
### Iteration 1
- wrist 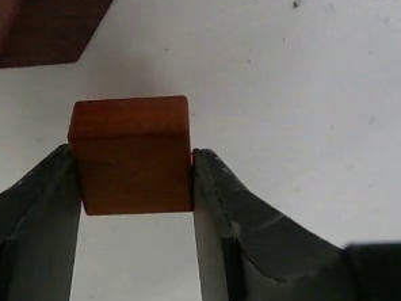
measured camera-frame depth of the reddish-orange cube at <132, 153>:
0.131 m

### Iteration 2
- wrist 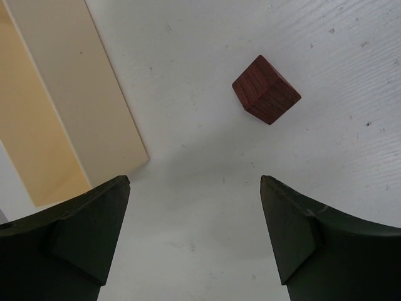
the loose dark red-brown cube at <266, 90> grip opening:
0.040 m
